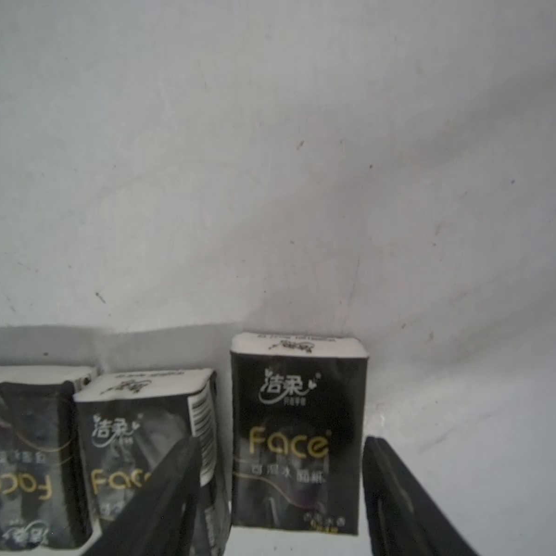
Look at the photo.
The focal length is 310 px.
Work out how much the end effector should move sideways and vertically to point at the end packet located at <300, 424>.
0.5 cm right, 0.1 cm up.

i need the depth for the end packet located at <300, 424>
10.3 cm.

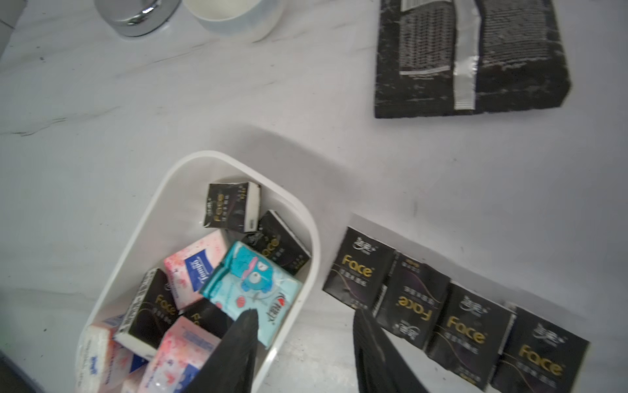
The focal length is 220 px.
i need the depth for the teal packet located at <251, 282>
18.4 cm.

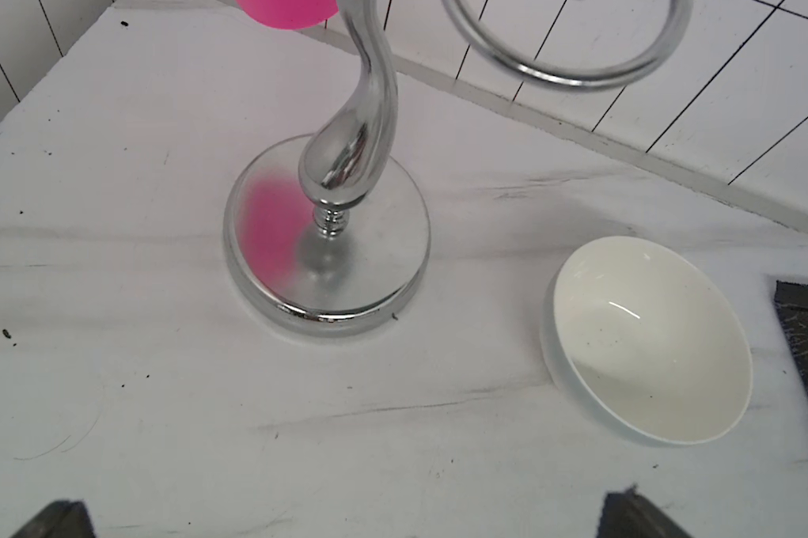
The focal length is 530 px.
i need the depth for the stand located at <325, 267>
35.9 cm.

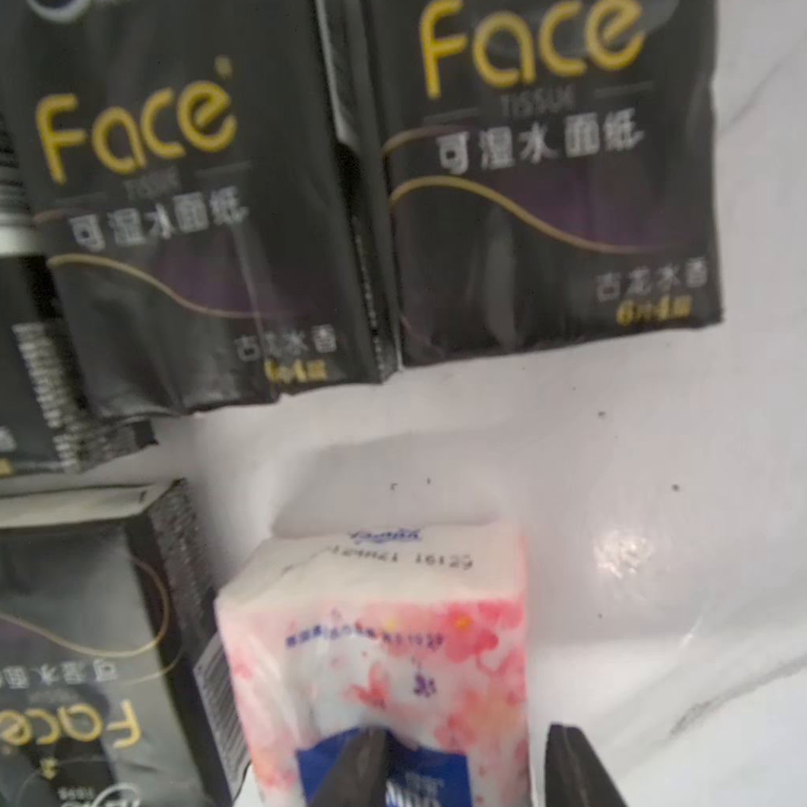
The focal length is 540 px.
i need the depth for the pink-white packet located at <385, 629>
8.4 cm.

